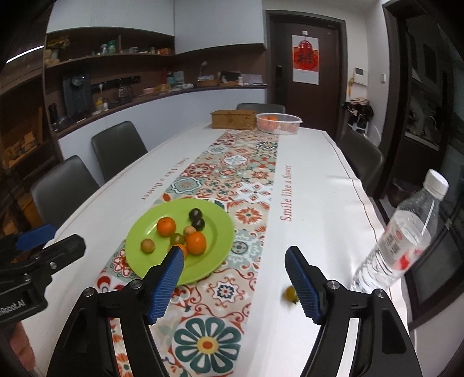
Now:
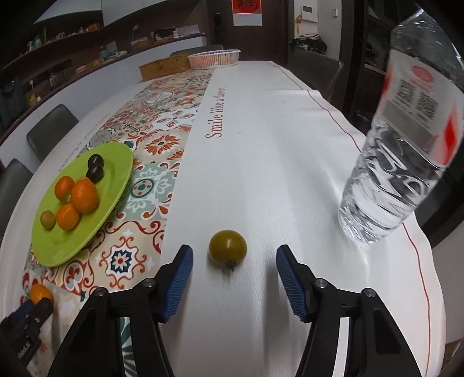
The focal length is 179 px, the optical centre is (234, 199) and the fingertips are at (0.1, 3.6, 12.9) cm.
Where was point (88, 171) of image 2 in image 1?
[192, 221]
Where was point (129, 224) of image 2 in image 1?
[231, 270]
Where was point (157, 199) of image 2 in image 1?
[250, 258]
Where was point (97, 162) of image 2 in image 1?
[199, 216]
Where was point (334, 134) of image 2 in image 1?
[363, 227]
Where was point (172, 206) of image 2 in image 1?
[261, 265]
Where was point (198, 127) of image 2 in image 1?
[274, 208]
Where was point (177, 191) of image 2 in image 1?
[264, 256]
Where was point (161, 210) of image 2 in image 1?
[254, 266]
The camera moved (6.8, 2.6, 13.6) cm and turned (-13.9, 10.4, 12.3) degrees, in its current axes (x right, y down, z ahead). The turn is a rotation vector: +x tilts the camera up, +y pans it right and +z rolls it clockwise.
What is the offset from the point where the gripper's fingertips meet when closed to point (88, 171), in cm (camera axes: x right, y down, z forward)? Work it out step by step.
In image 1: (192, 221)
Lens distortion: too large to triangulate
Depth ≈ 18.6 cm
Right of the camera ≈ -20.5 cm
Down from the camera ≈ -3.9 cm
Offset = (right, down, depth) - fingertips = (-20.5, -3.9, 18.6) - (0.1, 3.6, 12.9) = (-20.6, -7.5, 5.7) cm
Would closing now pinch that exact spot? no
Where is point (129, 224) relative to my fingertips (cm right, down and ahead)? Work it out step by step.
In image 1: (231, 270)
Lens distortion: too large to triangulate
Depth ≈ 16.0 cm
Right of the camera ≈ -10.8 cm
Down from the camera ≈ 2.5 cm
Offset = (right, down, depth) - fingertips = (-10.8, 2.5, 16.0) - (0.1, 3.6, 12.9) = (-10.9, -1.1, 3.1) cm
Would closing now pinch that exact spot? no
